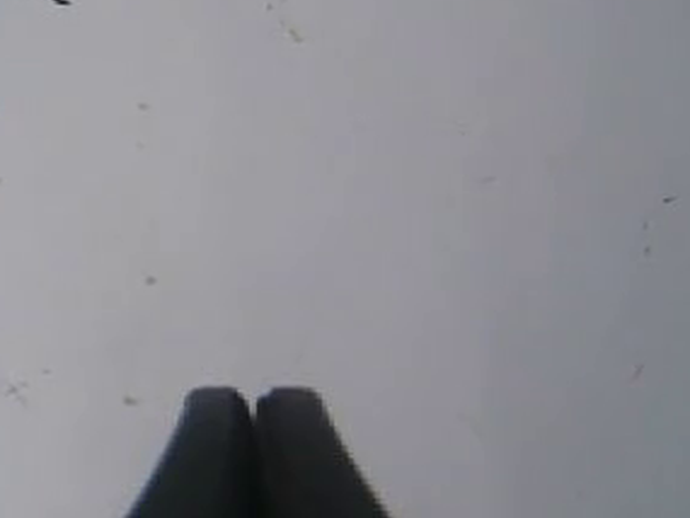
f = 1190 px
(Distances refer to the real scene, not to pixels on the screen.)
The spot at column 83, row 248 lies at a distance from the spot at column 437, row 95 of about 0.076 m.
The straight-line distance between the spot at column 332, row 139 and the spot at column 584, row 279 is 0.054 m.
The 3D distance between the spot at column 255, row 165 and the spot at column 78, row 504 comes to 0.073 m.
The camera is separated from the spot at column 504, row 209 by 0.232 m.
